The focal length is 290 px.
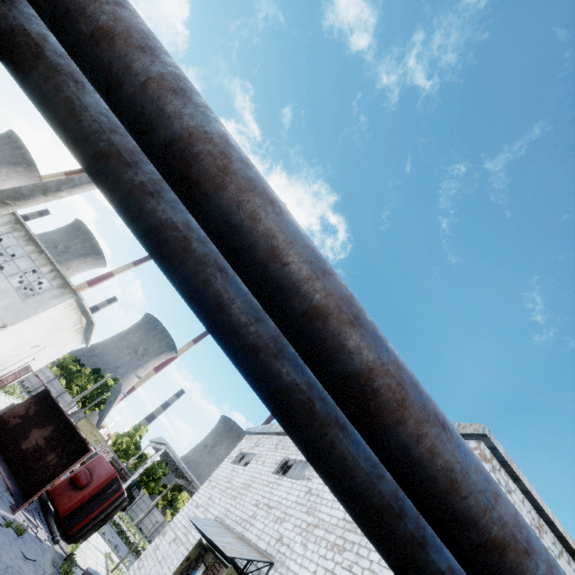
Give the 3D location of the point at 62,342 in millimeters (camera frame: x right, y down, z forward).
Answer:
(-23876, 5862, 30500)

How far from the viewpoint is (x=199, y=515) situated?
56.1 ft

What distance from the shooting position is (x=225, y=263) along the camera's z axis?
9.12ft

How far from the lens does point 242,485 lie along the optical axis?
16766mm

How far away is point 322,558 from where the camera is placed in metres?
9.27

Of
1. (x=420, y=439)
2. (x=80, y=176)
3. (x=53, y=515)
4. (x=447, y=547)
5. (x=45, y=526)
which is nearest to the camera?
(x=420, y=439)

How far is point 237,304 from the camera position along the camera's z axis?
264cm

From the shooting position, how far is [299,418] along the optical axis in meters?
2.62

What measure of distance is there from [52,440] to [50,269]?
13.8 metres

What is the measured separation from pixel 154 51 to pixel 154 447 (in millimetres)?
53803

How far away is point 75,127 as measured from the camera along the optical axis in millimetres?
2596

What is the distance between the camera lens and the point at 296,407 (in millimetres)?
2617

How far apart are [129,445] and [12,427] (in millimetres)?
55008

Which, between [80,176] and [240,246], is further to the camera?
[80,176]

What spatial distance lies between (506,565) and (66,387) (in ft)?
213

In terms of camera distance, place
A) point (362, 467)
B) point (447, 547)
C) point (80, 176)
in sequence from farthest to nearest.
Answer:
point (80, 176)
point (362, 467)
point (447, 547)

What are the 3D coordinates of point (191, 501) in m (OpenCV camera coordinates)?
(-6.45, 14.44, 19.38)

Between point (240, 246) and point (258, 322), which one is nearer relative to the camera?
point (240, 246)

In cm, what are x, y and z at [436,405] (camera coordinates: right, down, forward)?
(103, 82, 199)

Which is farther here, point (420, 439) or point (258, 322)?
point (258, 322)

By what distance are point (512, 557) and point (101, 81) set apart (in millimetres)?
4059

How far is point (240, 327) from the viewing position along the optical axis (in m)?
2.61

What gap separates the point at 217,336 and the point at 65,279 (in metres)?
27.1
